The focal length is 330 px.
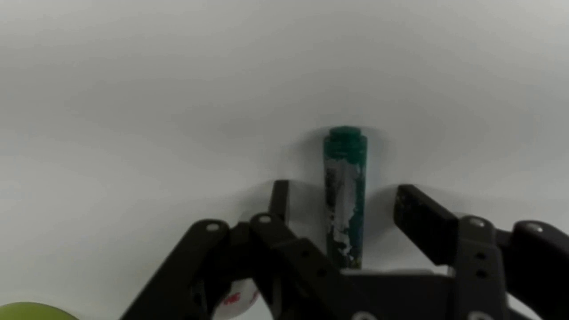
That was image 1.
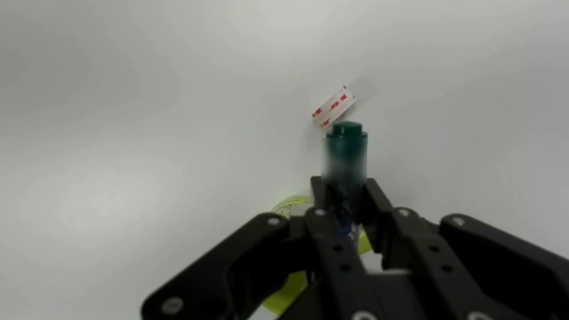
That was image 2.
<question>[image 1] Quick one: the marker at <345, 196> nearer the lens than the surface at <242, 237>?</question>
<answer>No.</answer>
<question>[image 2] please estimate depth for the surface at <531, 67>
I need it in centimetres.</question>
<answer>The surface at <531, 67> lies at roughly 33 cm from the camera.</answer>
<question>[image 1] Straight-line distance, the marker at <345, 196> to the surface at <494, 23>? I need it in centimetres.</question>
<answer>From the marker at <345, 196> to the surface at <494, 23> it is 10 cm.</answer>
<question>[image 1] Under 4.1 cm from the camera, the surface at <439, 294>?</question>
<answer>No.</answer>
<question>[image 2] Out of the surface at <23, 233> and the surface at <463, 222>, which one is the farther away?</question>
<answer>Of the surface at <23, 233> and the surface at <463, 222>, the one sitting further away is the surface at <23, 233>.</answer>
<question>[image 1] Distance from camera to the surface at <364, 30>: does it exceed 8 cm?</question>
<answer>Yes.</answer>
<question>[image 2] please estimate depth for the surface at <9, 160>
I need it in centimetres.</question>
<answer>Along the camera's viewing axis, the surface at <9, 160> is 38 cm out.</answer>
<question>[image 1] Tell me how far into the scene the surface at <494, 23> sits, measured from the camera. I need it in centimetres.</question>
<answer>Looking through the camera, the surface at <494, 23> is about 14 cm away.</answer>
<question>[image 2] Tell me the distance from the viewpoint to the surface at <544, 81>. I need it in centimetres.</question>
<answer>From where the picture was taken, the surface at <544, 81> is about 33 cm away.</answer>
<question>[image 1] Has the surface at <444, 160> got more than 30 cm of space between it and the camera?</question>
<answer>No.</answer>
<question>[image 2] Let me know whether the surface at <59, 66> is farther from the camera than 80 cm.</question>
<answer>No.</answer>
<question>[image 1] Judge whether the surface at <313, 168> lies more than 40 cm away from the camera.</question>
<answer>No.</answer>
